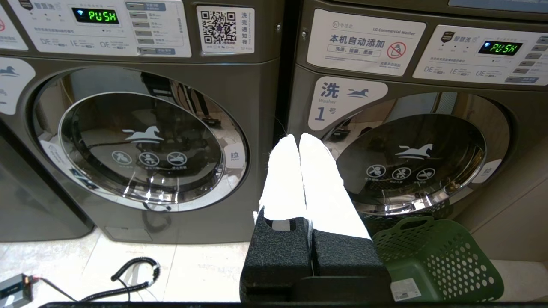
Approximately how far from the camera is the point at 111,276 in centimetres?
107.2

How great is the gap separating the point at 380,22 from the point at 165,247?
1.12 meters

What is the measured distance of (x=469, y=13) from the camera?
17.84 inches

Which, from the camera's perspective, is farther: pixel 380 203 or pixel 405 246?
pixel 405 246

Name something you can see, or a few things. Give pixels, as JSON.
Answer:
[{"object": "coiled black cable", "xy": [135, 261]}]

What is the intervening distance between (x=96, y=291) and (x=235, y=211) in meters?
0.61

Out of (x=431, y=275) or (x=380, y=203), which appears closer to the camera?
(x=380, y=203)

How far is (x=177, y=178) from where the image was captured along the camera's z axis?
84.2cm

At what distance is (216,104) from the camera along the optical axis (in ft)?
2.09

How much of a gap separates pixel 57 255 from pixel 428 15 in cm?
145.0

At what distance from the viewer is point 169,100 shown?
62.7 centimetres

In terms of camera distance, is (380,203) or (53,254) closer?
(380,203)

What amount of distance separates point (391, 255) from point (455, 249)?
22.8 cm

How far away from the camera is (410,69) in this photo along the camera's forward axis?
53.6cm

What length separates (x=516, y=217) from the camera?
3.119 feet

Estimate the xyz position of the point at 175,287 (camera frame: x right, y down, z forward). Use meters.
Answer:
(-0.380, 0.511, 1.065)

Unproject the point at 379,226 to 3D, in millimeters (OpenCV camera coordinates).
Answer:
(370, 255, 987)

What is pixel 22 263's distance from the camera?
1.08 metres
